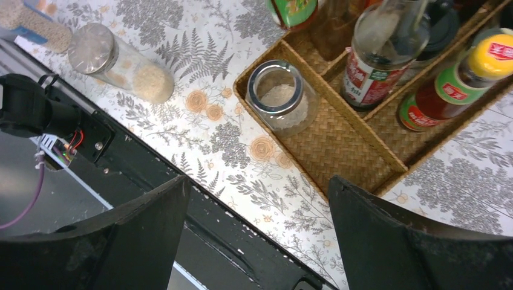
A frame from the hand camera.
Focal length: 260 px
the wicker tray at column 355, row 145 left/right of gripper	right
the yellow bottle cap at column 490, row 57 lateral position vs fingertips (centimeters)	right by 18
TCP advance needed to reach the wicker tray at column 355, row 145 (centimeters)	17
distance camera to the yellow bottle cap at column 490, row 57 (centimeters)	20
